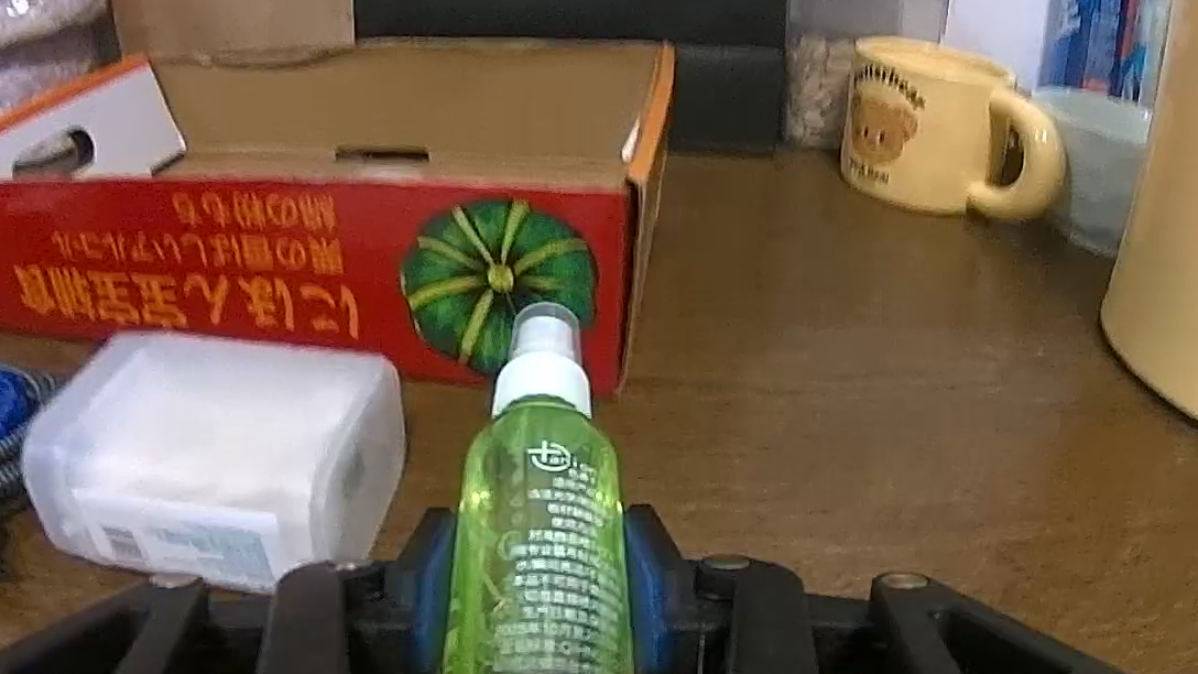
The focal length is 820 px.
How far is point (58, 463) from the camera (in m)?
0.170
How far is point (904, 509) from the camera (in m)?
0.209
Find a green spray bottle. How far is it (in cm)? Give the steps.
Location: (538, 530)
Edges: (455, 526), (624, 526)
Apparent size = 624 - 455 = 169 px
Real size: about 2.8 cm
Distance from the camera = focal length * real size / apparent size = 820 * 2.8 / 169 = 13.6 cm
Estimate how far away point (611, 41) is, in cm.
45.6
